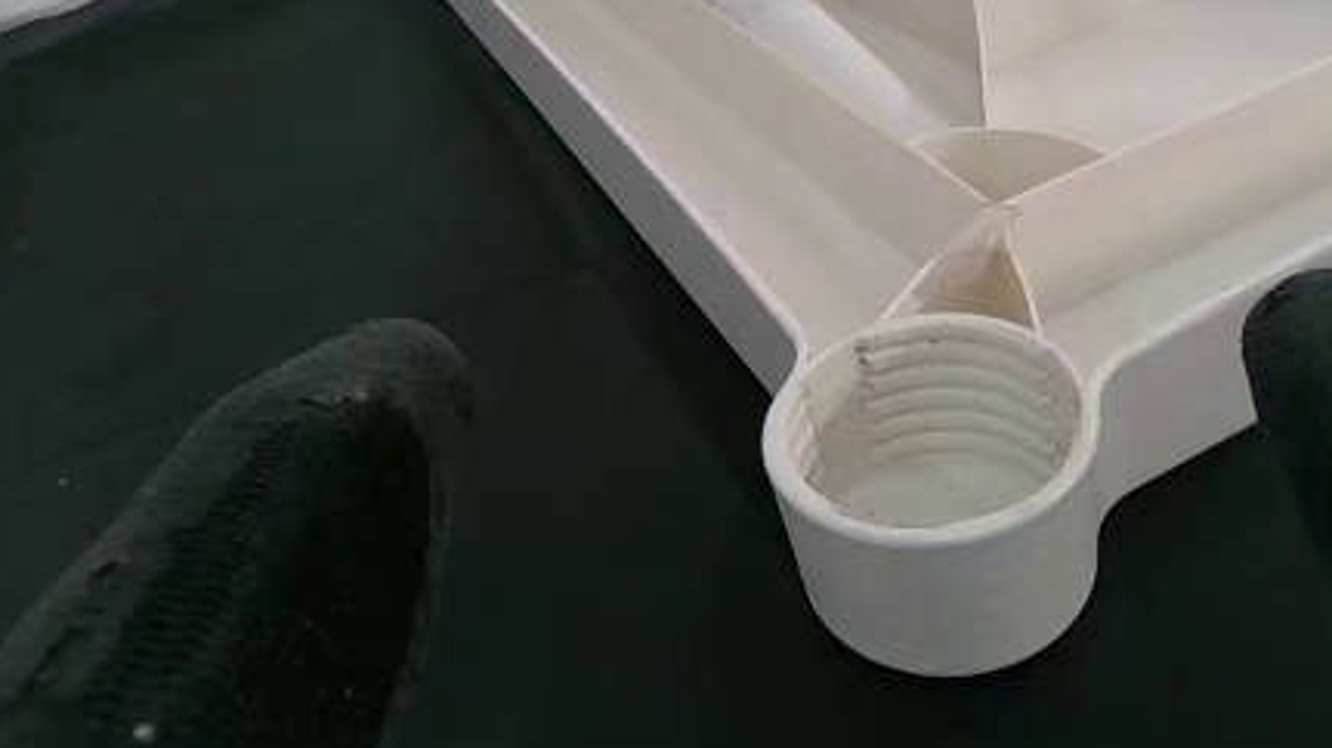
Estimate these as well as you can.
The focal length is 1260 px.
The empty threaded corner socket seen at (937, 477) is roughly 46 millimetres across.
Seen from the camera, the empty threaded corner socket seen at (937, 477) lies at a depth of 211 millimetres.
